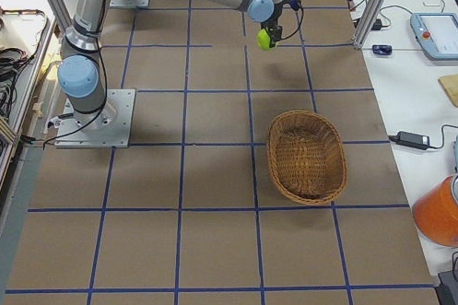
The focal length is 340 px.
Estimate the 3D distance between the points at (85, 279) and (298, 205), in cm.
66.9
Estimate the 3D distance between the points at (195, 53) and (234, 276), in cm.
89.9
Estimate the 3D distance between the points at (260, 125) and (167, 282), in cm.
61.6
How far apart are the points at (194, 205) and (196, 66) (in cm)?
59.4
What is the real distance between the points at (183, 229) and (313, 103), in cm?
67.2
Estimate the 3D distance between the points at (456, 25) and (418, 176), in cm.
85.1
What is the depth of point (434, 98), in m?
1.377
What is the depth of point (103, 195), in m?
1.089
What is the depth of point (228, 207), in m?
1.066
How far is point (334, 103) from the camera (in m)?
1.266
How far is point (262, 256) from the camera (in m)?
0.991
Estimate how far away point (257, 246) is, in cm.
100.6
